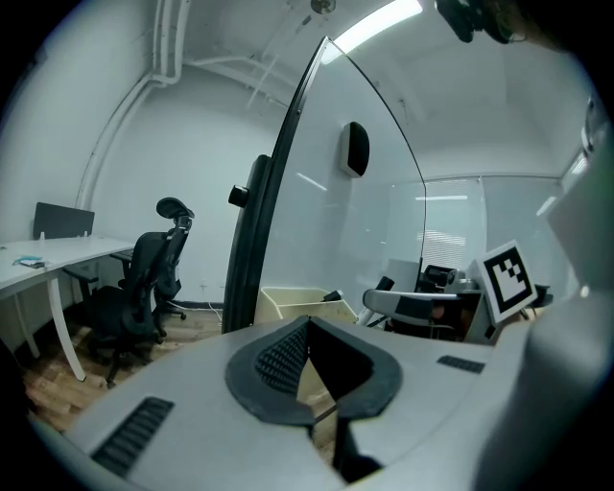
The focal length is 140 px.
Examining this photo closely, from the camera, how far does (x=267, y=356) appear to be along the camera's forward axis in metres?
0.057

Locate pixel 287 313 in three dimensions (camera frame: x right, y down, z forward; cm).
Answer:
(-2.2, 7.6, 15.3)

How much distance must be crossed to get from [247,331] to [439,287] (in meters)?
1.438

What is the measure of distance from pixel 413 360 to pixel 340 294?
17.4 cm

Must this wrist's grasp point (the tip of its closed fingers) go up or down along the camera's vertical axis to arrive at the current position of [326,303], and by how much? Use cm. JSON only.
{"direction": "down", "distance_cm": 2.7}

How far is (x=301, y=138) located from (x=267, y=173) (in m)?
0.097

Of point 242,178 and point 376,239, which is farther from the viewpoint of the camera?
point 242,178

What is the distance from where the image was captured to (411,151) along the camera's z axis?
0.638 metres

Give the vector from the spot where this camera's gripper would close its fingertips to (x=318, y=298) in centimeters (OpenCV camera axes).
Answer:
(1.3, 3.9, 13.2)

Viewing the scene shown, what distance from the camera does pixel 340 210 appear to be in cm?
26.9

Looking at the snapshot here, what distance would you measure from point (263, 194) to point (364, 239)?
0.258 meters

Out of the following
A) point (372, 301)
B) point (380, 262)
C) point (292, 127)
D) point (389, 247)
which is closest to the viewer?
point (372, 301)

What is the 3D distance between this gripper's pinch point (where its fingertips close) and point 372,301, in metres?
0.085

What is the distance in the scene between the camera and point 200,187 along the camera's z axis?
4.797ft

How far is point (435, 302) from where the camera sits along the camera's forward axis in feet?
0.351

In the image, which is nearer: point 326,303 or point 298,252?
point 326,303

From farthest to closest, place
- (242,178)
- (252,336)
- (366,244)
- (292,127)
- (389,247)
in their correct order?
(242,178)
(389,247)
(366,244)
(292,127)
(252,336)

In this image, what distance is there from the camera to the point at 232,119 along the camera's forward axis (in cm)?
153.1

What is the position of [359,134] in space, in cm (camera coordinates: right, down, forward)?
(10.4, -22.0, 23.7)

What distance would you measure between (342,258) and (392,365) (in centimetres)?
25.0

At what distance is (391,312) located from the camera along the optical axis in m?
0.137

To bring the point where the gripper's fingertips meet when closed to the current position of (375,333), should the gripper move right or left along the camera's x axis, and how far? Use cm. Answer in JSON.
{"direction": "right", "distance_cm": 3.1}

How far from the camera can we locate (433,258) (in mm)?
1545

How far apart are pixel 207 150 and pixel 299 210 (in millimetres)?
2090

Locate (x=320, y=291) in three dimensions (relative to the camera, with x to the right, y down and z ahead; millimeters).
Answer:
(25, 80, 249)

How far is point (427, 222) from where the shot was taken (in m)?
1.677

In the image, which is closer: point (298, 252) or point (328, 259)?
point (298, 252)
